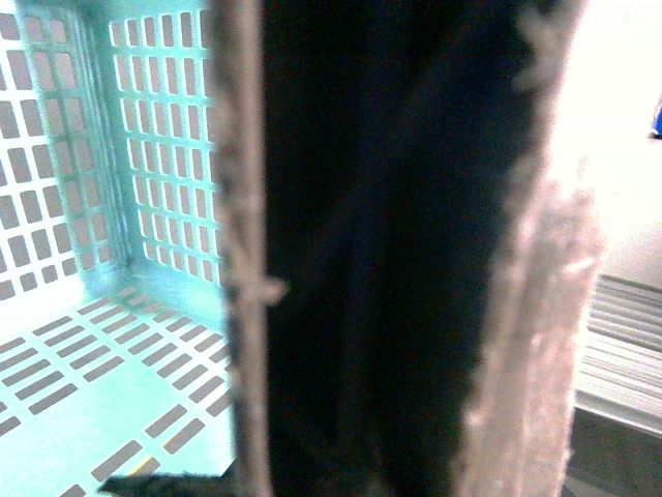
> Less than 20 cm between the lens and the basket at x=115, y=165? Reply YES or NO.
NO
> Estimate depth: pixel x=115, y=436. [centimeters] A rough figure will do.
I'd say 21 cm.
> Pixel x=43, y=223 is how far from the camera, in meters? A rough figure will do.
Around 0.27 m.
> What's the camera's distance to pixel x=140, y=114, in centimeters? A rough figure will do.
Maybe 27 cm.
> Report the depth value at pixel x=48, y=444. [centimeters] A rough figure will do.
Pixel x=48, y=444 sits about 21 cm away.
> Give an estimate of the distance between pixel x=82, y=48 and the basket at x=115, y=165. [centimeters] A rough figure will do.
I'd say 8 cm.
